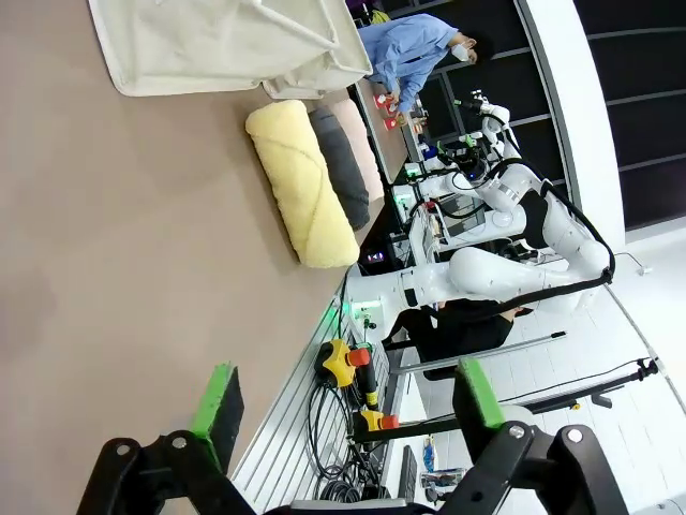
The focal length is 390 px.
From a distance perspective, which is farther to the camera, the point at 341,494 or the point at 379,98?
the point at 379,98

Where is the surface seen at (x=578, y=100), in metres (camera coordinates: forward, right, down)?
(3.283, 2.462, -1.701)

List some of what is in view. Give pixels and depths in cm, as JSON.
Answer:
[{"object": "yellow towel", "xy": [302, 180], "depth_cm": 45.7}]

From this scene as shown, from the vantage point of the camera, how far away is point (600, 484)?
2.76 inches

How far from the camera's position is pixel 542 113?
3.685m

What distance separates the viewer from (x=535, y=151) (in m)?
3.856

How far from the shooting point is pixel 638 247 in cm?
338.1

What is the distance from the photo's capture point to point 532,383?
8.690 ft

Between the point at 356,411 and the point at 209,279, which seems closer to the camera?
the point at 209,279

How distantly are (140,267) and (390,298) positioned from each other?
31.89 inches

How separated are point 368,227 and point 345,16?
0.478 meters

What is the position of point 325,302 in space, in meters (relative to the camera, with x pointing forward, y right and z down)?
(0.566, -0.025, 0.056)

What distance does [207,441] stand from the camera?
0.095 m

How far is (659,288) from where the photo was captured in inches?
108.72

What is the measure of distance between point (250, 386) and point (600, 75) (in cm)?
434.5

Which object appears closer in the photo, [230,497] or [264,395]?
[230,497]

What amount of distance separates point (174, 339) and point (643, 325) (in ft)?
11.505

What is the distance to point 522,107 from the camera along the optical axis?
12.354 ft
